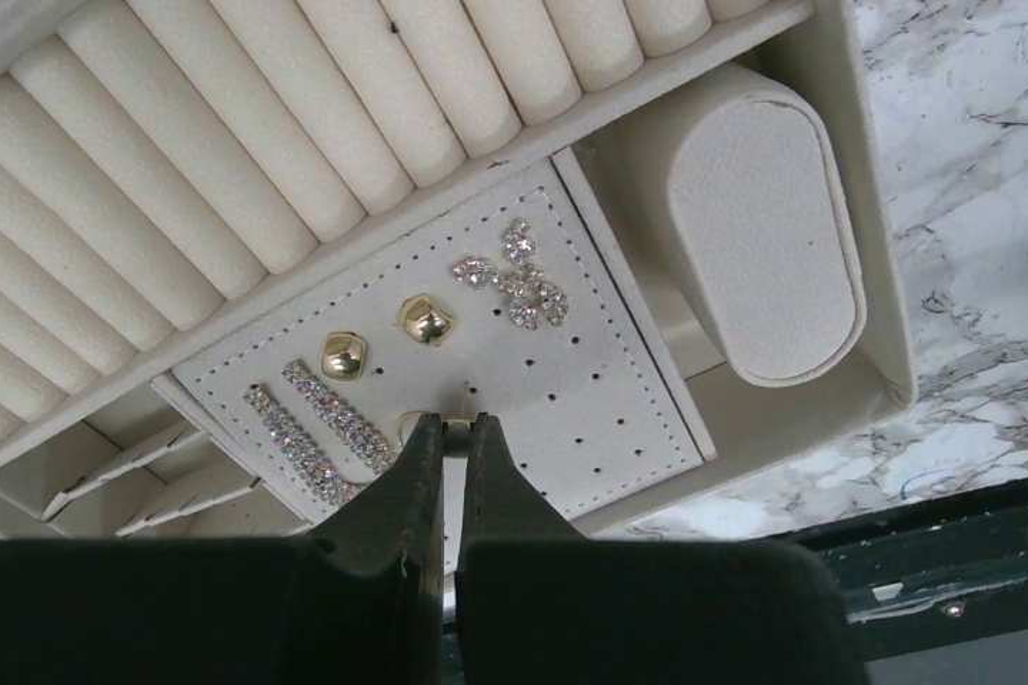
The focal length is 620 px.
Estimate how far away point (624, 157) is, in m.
0.127
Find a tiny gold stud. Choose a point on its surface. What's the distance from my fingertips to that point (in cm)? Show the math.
Where the fingertips would meet: pixel (462, 428), depth ~ 14.9 cm
Tiny gold stud: pixel (346, 348), depth ~ 14.3 cm
Forward = object depth - fingertip depth = 14.3 - 14.9 = -0.6 cm
Right of the fingertips ~ -2.7 cm
Down from the fingertips ~ -1.9 cm
Distance = sqrt(forward**2 + right**2 + down**2) = sqrt((-0.6)**2 + (-2.7)**2 + (-1.9)**2) = 3.4 cm
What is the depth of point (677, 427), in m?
0.162
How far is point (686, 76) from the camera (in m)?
0.113
